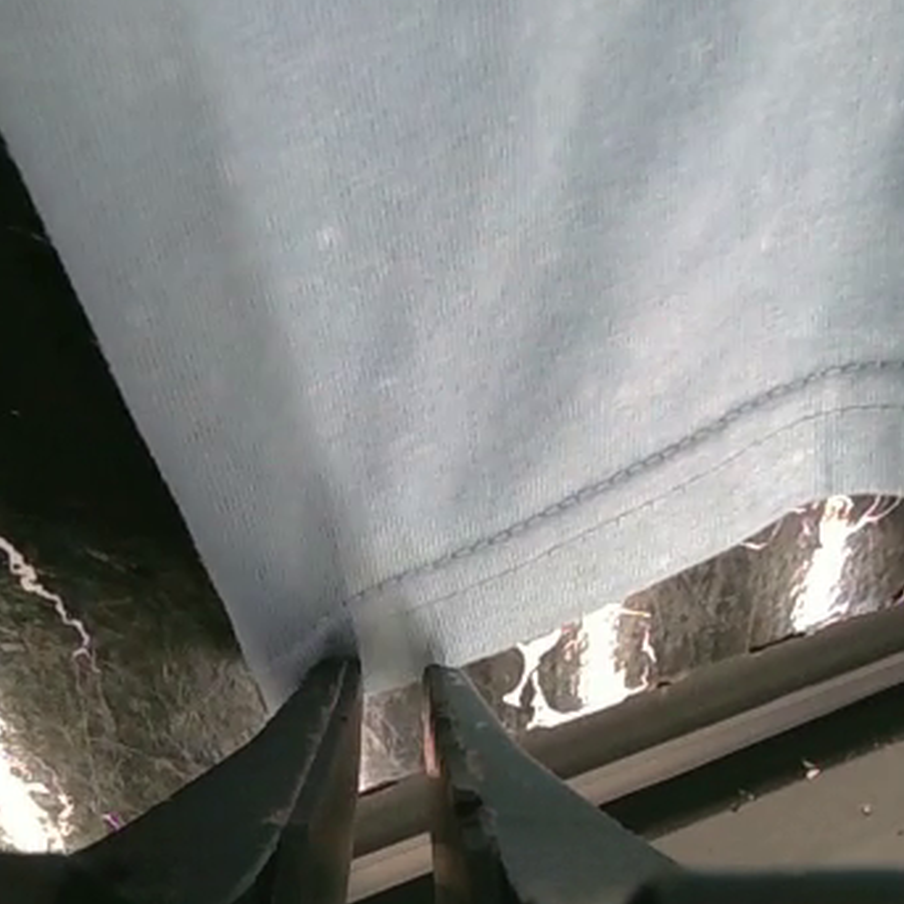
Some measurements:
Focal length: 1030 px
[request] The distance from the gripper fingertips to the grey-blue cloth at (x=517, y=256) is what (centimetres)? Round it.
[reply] about 6 centimeters
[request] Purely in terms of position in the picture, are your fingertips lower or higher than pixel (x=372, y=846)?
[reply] higher
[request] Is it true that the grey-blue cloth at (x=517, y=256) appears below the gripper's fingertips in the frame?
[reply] no
